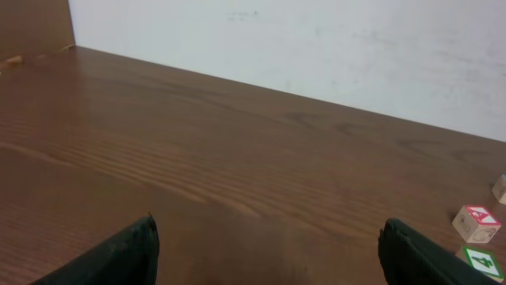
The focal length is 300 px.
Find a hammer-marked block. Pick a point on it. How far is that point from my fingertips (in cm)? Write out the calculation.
Where the fingertips would meet: at (267, 233), depth ≈ 9.5 cm
Hammer-marked block: at (475, 224), depth ≈ 32.4 cm
Forward = object depth - fingertip depth = 32.4 - 9.5 = 22.9 cm
Right of the fingertips ≈ 22.7 cm
Down from the fingertips ≈ 7.2 cm
Straight-line distance = √(forward² + right² + down²) = √(22.9² + 22.7² + 7.2²) = 33.0 cm
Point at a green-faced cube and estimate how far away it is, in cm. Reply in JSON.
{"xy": [480, 258], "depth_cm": 27.9}
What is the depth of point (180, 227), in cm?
29.3
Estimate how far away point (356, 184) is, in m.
0.396
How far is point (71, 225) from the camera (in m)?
0.275
